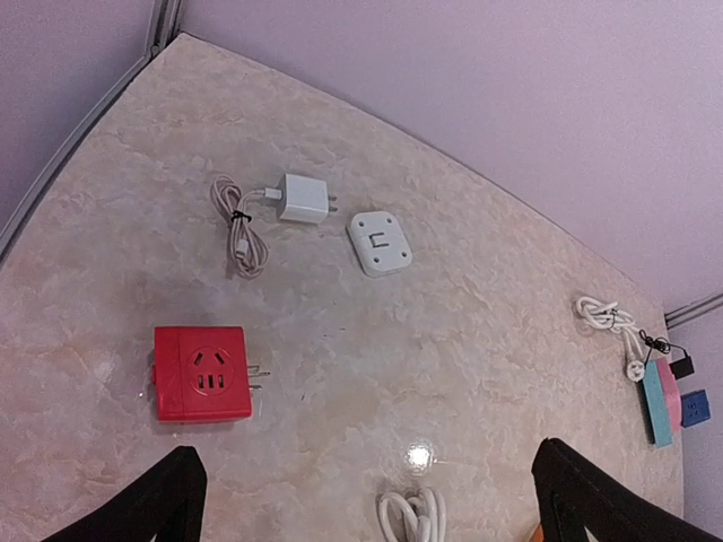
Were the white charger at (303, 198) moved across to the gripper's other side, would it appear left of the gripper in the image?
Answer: no
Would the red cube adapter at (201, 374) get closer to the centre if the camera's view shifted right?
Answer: no
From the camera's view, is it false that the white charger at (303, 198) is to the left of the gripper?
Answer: no
